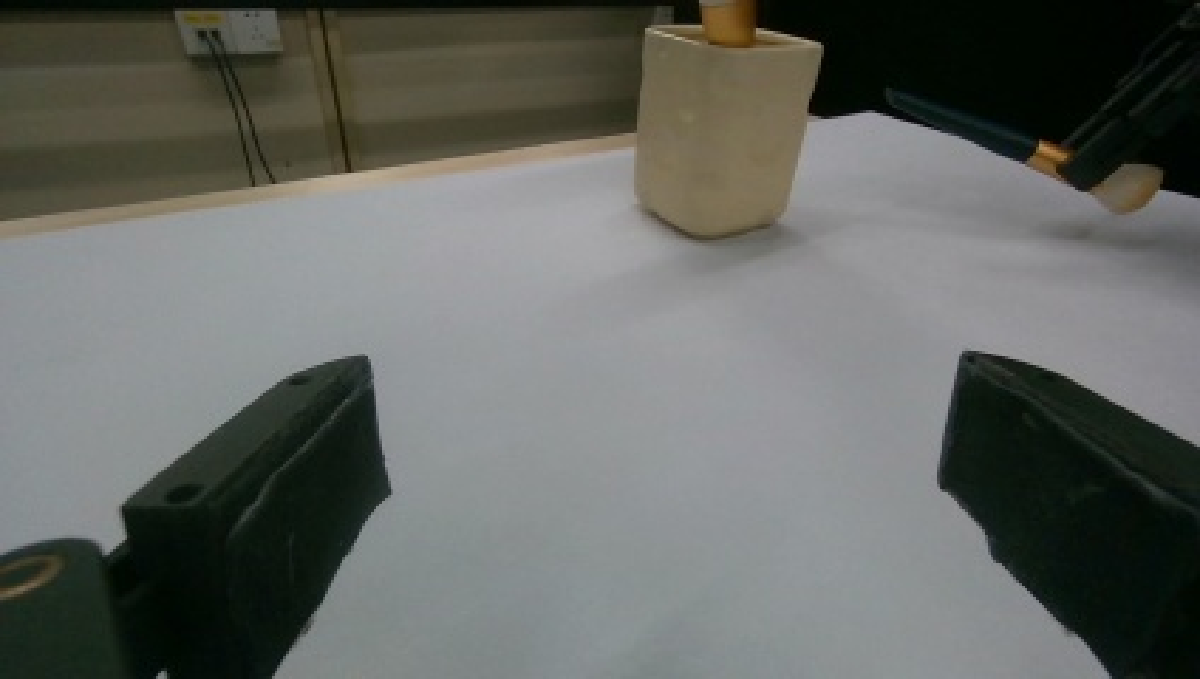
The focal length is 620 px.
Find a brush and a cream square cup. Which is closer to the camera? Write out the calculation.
Brush: at (1130, 185), depth ≈ 37.0 cm
Cream square cup: at (723, 106), depth ≈ 32.4 cm
Comparison: 32.4 < 37.0
Closer to the camera: cream square cup
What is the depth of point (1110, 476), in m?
0.07
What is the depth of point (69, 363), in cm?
24.7
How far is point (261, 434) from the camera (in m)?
0.07
